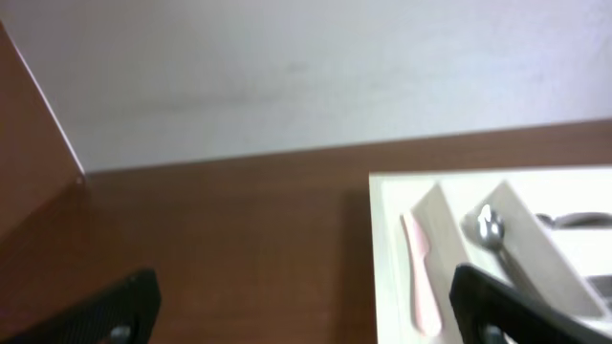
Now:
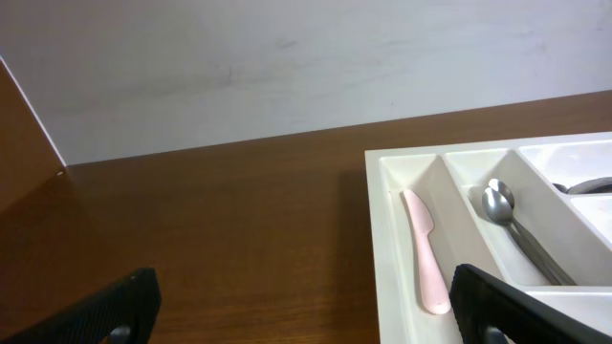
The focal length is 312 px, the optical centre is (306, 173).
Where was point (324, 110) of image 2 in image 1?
[330, 128]
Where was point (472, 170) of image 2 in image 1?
[467, 198]
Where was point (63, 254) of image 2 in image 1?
[86, 263]
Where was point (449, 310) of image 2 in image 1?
[441, 330]
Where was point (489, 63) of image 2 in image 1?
[487, 89]
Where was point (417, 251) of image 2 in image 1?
[414, 274]
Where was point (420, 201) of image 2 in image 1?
[418, 224]
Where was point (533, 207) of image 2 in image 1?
[520, 237]
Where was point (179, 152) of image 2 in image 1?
[190, 164]
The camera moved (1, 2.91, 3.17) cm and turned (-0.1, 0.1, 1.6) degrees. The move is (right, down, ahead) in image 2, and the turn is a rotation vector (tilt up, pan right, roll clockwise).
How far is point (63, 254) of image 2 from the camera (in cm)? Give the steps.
In image 1: (86, 263)
Lens distortion: small
Without the rotation = (86, 263) rotated by (0.1, -0.1, -1.6) degrees = (88, 269)
Shift in x = 88 - 63 = 25 px
Pixels from centre = 88 - 306 = -218 px
Depth = (focal length * move right - pixels from centre * move ahead) / shift = (312 * 1 - (-218) * 3.17) / 25 = (312 - (-691.06)) / 25 = 1003.06 / 25 = 40.1 cm
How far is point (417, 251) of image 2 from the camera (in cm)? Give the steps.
In image 1: (414, 274)
Lens distortion: small
Without the rotation = (414, 274) rotated by (0.1, -0.1, -1.6) degrees = (416, 270)
Shift in y = 270 - 251 = 19 px
Pixels from centre = 270 - 173 = 97 px
Depth = (focal length * move down - pixels from centre * move ahead) / shift = (312 * 2.91 - 97 * 3.17) / 19 = (907.92 - 307.49) / 19 = 600.43 / 19 = 31.6 cm
